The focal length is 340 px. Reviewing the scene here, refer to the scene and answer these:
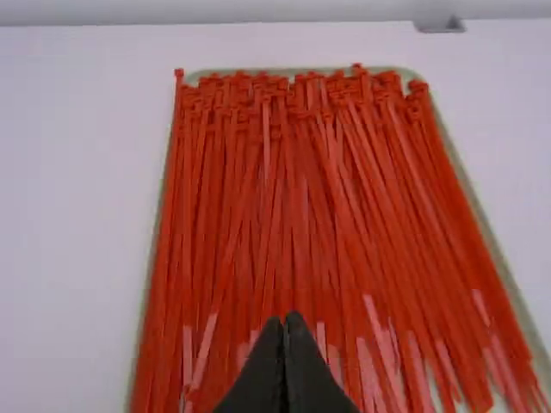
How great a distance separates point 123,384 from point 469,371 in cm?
21.4

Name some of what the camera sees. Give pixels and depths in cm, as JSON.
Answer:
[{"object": "small grey bracket", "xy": [438, 27], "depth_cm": 46.3}, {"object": "pale tray", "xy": [448, 137], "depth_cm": 31.9}]

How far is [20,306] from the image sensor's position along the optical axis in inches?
8.98

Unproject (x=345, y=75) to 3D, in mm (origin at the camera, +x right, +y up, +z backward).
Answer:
(68, 146, -364)

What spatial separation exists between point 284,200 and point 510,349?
0.185 meters

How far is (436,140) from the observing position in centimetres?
31.1

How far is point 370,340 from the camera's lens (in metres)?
0.216

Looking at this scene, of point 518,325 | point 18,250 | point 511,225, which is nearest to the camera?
point 518,325

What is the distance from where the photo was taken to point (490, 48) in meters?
0.417

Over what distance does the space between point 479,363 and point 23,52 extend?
0.537 m

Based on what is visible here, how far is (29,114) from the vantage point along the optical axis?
1.081 ft

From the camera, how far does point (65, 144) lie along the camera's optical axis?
30.9cm

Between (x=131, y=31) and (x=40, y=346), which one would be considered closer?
(x=40, y=346)

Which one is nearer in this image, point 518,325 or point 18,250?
point 518,325

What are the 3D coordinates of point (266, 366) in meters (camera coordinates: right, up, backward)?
(-0.003, -0.030, -0.064)

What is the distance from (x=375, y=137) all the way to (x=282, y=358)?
0.881 ft

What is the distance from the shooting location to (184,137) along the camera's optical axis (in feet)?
0.993

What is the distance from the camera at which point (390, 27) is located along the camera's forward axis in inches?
17.35
